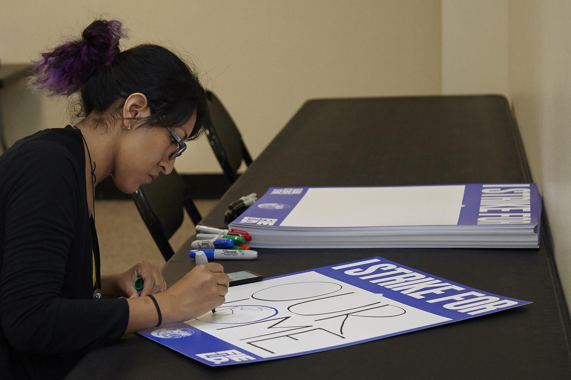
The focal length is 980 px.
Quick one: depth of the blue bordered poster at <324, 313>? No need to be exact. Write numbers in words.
Five feet.
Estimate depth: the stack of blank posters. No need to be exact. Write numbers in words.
Seven feet.
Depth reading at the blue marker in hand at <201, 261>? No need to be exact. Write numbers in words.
Six feet.
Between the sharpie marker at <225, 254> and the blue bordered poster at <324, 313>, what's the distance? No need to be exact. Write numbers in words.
One foot.
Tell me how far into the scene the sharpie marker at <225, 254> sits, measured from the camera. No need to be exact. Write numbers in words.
Six feet.
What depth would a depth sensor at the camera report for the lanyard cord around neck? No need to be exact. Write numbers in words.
Six feet.
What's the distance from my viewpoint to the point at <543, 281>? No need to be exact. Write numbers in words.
Six feet.
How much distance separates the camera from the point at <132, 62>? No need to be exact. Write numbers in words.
Six feet.
